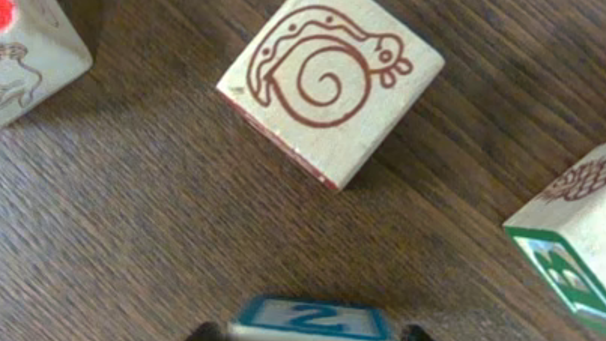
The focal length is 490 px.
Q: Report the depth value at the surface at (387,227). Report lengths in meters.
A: 0.119
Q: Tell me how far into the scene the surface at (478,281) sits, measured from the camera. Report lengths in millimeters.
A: 117
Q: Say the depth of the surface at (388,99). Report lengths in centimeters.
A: 8.9
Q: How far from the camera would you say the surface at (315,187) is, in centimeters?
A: 12.0
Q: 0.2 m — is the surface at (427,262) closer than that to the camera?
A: yes
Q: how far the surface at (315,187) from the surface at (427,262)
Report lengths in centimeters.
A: 3.3
